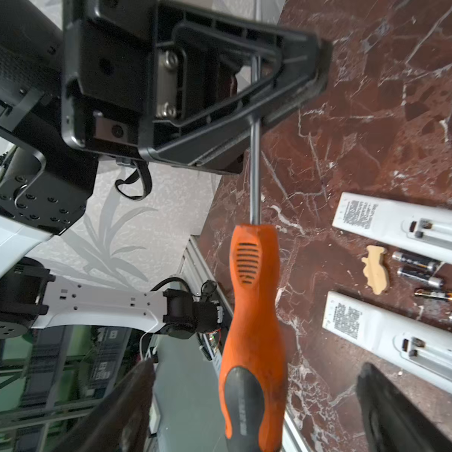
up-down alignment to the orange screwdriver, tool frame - 0.016m up
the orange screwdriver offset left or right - 0.002m to the right
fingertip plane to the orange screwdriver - 0.021m
